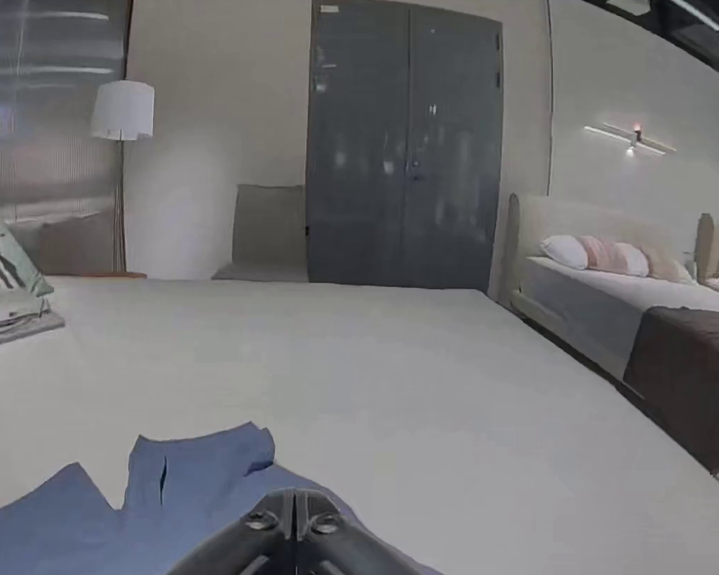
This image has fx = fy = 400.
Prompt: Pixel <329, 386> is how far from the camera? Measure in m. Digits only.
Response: 0.62

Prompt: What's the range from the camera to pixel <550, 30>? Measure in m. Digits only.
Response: 2.64

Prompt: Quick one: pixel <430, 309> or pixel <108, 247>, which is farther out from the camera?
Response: pixel <108, 247>

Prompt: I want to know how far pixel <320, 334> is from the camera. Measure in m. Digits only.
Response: 0.85

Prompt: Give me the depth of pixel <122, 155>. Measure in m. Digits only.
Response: 2.52

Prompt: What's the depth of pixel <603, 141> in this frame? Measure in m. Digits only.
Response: 2.88

